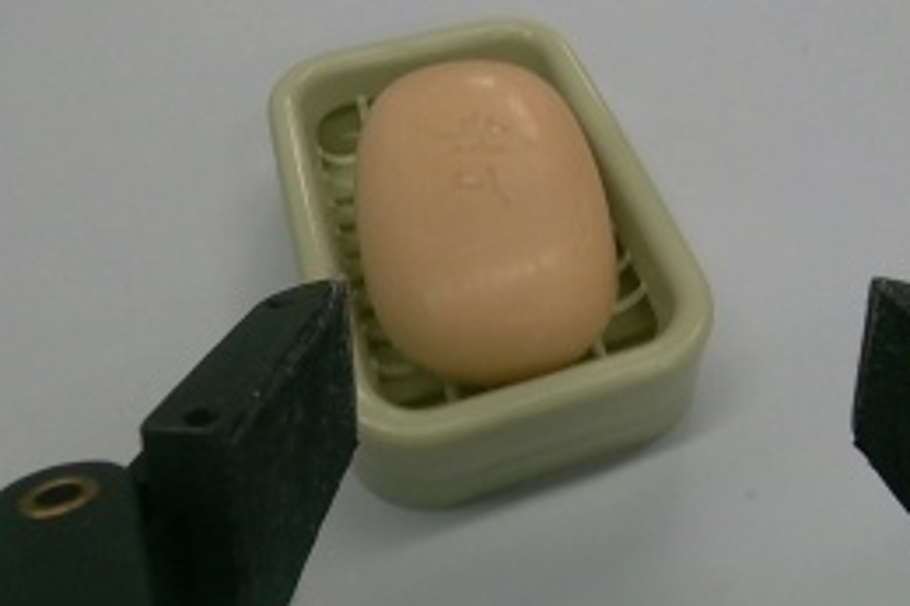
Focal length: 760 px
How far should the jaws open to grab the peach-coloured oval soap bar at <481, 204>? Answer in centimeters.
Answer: To grasp the peach-coloured oval soap bar at <481, 204>, the gripper must open about 5.6 cm.
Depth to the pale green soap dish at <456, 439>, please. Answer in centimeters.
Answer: The depth of the pale green soap dish at <456, 439> is 14.9 cm.
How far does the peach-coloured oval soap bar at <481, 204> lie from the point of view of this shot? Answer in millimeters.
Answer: From the lens, the peach-coloured oval soap bar at <481, 204> is about 163 mm away.
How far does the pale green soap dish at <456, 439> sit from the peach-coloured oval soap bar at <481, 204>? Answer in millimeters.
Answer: Measured in 3D, the distance from the peach-coloured oval soap bar at <481, 204> to the pale green soap dish at <456, 439> is 49 mm.
